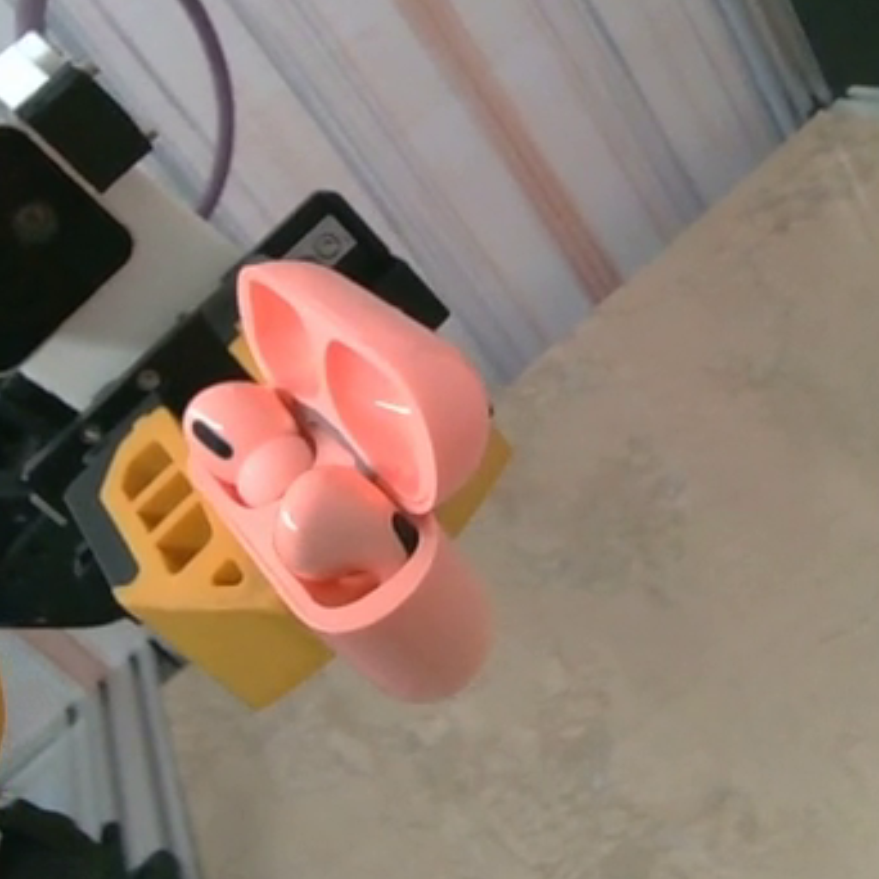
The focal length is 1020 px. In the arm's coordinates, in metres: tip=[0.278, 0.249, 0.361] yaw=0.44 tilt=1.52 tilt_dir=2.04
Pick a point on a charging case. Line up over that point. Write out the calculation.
Charging case: pixel (399, 628)
Going straight down, the gripper lands: below the picture
Offset right in the picture ≈ -0.023 m
Offset up in the picture ≈ 0.025 m
Picture right, in the arm's axes = (cos(yaw), sin(yaw)) = (cos(0.44), sin(0.44)) = (0.905, 0.426)
Picture up, in the arm's axes = (-sin(yaw), cos(yaw)) = (-0.426, 0.905)
Move = offset right × picture right + offset up × picture up = -0.023 × (0.905, 0.426) + 0.025 × (-0.426, 0.905) = (-0.031, 0.013) m
Target = tip + move = (0.278, 0.249) + (-0.031, 0.013) = (0.247, 0.262) m
Distance to move = √((-0.031)² + 0.013²) = 0.034 m
Lined up before moving (within 0.02 m)? 0.034 ≥ 0.02, so no
